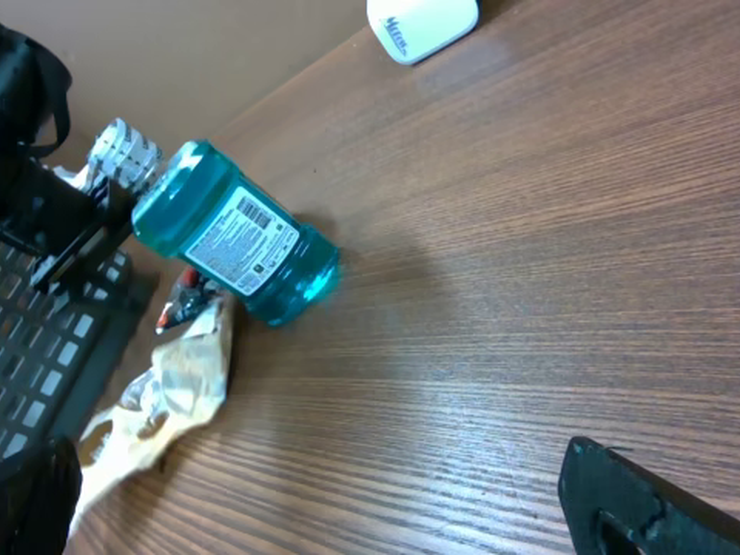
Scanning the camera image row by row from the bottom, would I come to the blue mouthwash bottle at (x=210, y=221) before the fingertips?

No.

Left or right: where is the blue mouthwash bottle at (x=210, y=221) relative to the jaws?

Should be left.

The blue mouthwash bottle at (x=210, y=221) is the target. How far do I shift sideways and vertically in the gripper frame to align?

It's 7.1cm to the left and 2.9cm down in the gripper's frame.

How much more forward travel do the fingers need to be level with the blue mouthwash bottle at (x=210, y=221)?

Roughly 23.1cm.

